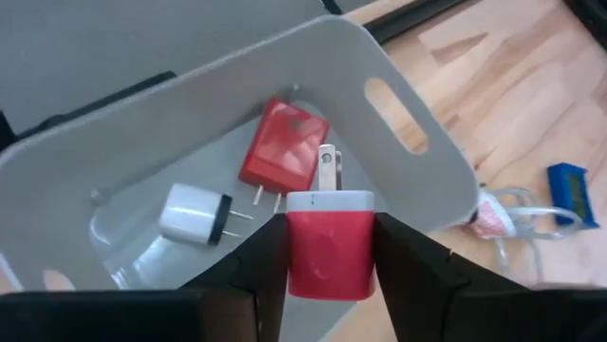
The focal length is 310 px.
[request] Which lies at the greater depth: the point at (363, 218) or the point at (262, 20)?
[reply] The point at (262, 20)
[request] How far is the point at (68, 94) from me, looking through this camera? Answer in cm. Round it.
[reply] About 95cm
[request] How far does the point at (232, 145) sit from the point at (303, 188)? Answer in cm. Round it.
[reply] About 6cm
